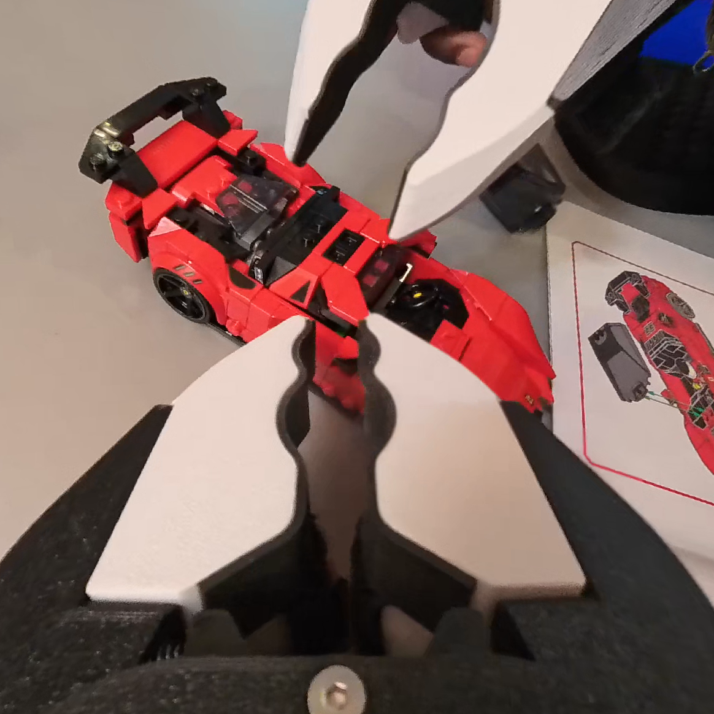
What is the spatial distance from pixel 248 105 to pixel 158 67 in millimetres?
46

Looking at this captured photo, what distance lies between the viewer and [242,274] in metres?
0.160

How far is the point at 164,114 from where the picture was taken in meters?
0.171

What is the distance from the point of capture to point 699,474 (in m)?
0.205

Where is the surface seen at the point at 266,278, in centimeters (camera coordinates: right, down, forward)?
(-3.0, -2.6, 16.2)

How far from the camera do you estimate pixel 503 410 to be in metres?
0.094

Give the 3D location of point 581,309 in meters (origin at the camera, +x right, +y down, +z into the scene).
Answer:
(0.104, -0.022, 0.235)

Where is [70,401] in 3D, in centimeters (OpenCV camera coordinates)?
(-9.2, 1.4, 15.5)

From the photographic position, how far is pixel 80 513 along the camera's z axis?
0.238 feet

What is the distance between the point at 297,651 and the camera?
141 millimetres

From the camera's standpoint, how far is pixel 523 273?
0.783ft

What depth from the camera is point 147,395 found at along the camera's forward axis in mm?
163

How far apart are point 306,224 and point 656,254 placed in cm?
20.6

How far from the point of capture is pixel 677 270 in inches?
10.70
